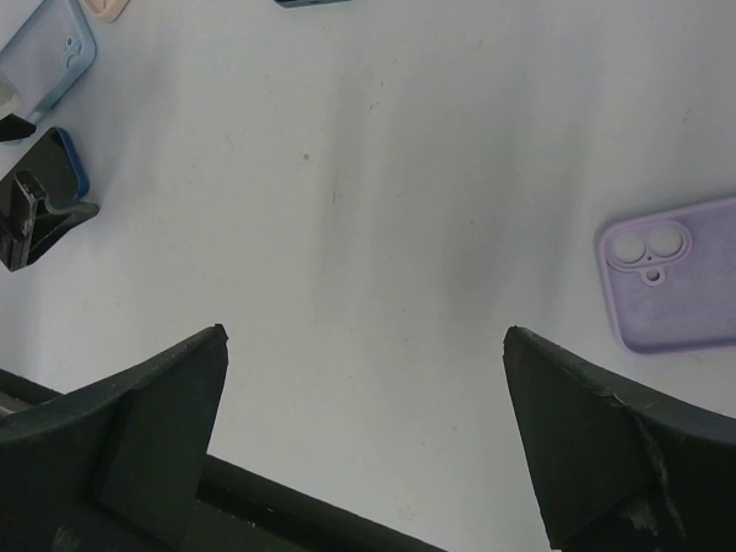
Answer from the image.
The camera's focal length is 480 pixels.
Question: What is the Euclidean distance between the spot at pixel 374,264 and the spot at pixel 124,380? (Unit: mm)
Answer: That's roughly 232 millimeters.

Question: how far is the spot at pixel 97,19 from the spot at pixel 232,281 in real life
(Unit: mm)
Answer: Straight line: 262 millimeters.

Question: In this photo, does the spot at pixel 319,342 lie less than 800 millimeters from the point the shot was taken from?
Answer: yes

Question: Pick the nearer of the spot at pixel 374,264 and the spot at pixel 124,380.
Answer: That's the spot at pixel 124,380.

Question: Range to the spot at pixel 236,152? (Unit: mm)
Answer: Around 362 millimeters.

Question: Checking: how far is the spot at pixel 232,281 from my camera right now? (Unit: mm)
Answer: 371 millimeters, roughly.

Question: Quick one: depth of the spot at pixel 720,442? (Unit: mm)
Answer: Its depth is about 61 millimeters.

